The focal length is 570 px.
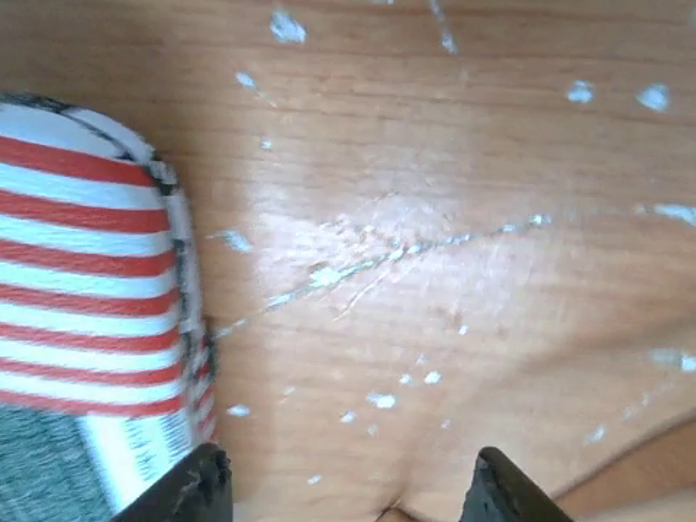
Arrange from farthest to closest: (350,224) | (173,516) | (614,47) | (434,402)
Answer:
1. (434,402)
2. (350,224)
3. (614,47)
4. (173,516)

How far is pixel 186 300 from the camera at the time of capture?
0.377 ft

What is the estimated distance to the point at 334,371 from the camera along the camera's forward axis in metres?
0.144

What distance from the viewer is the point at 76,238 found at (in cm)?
9.2

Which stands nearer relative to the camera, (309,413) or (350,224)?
(350,224)

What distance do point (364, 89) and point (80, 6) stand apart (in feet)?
0.176

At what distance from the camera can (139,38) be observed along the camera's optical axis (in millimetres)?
104

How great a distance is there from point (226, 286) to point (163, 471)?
43 millimetres

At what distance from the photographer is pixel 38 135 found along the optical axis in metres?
0.089

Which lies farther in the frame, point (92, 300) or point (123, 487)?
point (123, 487)

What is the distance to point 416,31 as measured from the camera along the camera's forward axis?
9.7cm

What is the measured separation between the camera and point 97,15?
10.3 centimetres

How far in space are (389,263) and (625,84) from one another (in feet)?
0.183

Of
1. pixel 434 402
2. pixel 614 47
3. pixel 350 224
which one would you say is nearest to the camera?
pixel 614 47

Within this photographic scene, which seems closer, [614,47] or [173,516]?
[173,516]

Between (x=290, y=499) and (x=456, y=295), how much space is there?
0.309 ft

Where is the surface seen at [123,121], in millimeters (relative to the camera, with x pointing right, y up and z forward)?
(-45, 28, 114)

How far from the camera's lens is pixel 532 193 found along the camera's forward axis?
11.0cm

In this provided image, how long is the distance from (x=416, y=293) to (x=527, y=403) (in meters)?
0.043

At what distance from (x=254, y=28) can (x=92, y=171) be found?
0.123 ft

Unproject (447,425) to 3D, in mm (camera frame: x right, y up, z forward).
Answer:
(26, -43, 149)

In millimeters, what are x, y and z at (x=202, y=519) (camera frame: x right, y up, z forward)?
(-20, -36, 78)

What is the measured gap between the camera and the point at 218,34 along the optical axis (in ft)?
0.334
